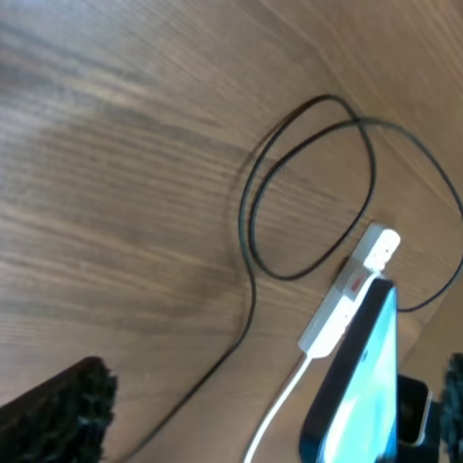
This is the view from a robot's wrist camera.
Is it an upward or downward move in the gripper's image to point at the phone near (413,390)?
down
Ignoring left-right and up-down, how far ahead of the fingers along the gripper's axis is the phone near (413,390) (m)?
0.137
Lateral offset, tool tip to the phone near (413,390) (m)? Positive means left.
-0.089
